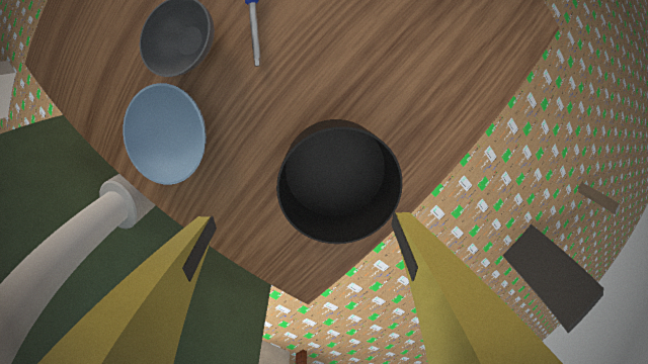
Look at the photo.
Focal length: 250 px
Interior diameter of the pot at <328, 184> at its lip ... 133 millimetres
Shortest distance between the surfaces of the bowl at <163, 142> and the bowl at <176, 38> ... 9 millimetres
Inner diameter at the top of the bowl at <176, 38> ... 95 millimetres
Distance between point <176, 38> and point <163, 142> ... 145 millimetres
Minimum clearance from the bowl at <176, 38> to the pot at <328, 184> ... 147 millimetres
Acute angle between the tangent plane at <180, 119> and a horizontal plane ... 0°
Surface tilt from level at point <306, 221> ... 89°
